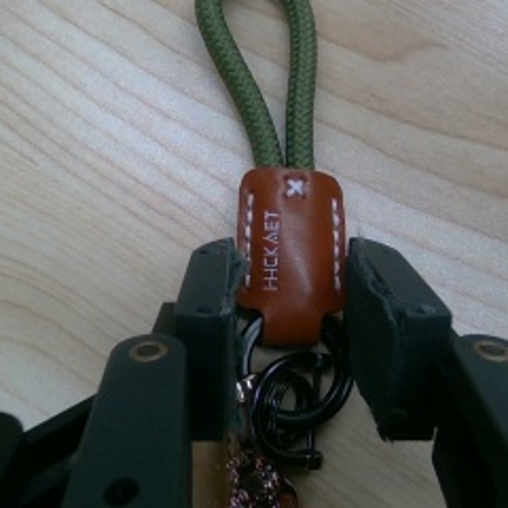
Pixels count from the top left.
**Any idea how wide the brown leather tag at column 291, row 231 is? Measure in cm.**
1.9 centimeters

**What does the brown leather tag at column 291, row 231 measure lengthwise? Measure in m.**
0.034 meters

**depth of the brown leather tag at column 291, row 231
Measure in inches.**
3.5 inches

